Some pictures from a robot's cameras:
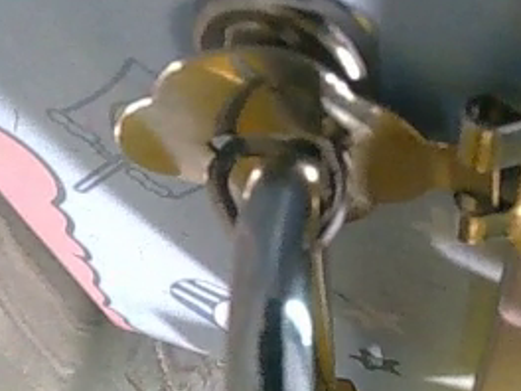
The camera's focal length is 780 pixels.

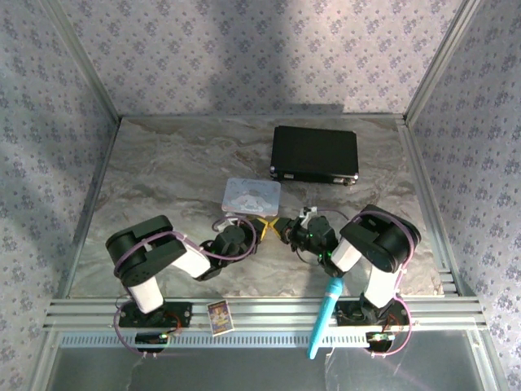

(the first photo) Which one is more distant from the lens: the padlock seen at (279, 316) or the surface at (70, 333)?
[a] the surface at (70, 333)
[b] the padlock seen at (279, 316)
[a] the surface at (70, 333)
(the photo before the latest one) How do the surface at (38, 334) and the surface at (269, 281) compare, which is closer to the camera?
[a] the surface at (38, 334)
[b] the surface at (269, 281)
[b] the surface at (269, 281)
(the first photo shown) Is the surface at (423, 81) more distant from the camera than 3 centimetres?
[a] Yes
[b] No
[a] Yes
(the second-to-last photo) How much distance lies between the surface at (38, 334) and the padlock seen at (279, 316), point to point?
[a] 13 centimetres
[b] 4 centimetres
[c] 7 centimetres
[c] 7 centimetres
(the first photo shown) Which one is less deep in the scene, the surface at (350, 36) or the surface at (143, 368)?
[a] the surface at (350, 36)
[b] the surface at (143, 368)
[a] the surface at (350, 36)
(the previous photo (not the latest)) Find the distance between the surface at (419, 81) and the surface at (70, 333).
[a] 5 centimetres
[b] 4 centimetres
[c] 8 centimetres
[c] 8 centimetres
